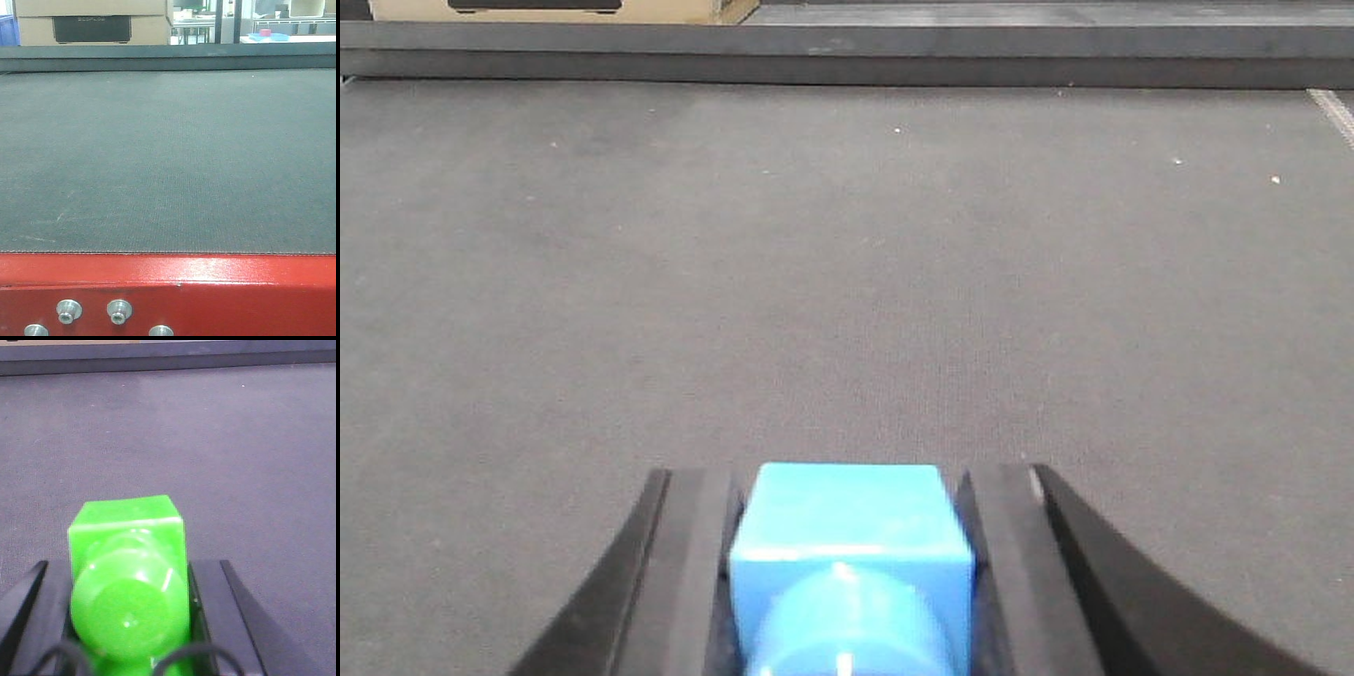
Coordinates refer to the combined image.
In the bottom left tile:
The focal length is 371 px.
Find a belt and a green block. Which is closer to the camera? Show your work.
Belt: at (196, 444), depth ≈ 77.5 cm
Green block: at (125, 533), depth ≈ 10.4 cm
Compare the depths: 10.4 < 77.5
Answer: green block
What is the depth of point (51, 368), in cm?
94.3
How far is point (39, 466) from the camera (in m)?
0.701
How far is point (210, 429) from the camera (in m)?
0.818
